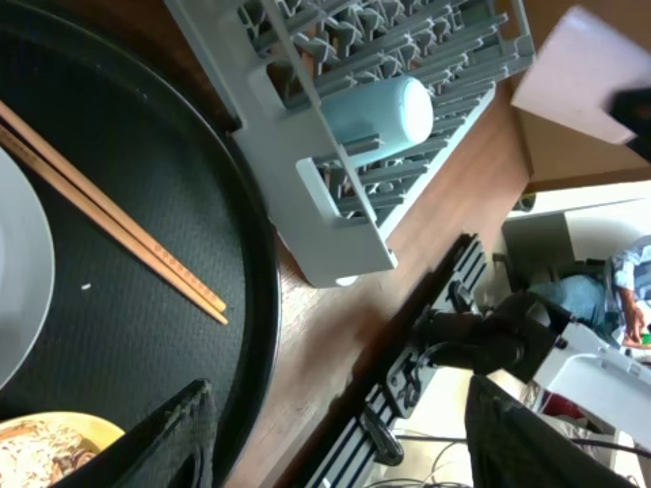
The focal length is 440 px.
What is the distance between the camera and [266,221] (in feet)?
1.218

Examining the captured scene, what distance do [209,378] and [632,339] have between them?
2570 millimetres

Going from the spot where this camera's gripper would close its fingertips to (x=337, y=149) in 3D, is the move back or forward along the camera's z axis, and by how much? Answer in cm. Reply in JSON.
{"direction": "forward", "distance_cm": 21.8}

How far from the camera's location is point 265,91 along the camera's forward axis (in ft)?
1.046

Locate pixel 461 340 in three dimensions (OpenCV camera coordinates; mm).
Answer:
(149, 106, 473)

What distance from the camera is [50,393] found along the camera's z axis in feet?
0.875

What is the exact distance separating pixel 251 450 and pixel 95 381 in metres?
0.146

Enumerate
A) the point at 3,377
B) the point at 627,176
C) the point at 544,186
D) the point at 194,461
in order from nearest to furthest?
the point at 194,461
the point at 3,377
the point at 627,176
the point at 544,186

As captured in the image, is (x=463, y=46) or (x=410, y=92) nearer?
(x=410, y=92)

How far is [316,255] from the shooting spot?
392 mm

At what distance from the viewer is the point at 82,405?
0.278 metres

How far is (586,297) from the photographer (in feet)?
7.633

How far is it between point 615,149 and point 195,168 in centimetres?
78.0

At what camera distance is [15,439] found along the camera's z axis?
9.53 inches

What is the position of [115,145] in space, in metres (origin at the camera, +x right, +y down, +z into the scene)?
(-0.141, -0.066, 0.302)

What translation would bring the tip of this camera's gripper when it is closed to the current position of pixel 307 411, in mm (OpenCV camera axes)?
(-20, 124, 320)

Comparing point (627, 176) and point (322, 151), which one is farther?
point (627, 176)

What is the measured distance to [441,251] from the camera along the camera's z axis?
604mm

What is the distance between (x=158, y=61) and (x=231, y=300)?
18.9 cm

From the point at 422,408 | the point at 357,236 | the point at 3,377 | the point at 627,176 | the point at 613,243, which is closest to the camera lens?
the point at 3,377

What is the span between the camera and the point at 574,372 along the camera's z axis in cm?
40.4

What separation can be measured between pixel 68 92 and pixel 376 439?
39.8 cm

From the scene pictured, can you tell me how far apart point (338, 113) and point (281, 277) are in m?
0.155

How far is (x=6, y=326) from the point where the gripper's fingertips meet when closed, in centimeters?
23.5

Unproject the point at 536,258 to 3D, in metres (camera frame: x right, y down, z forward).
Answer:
(1.341, 0.091, 2.737)

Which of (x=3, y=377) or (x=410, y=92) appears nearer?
(x=3, y=377)

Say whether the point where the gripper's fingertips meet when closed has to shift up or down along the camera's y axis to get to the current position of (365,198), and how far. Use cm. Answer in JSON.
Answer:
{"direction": "up", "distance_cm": 6.8}
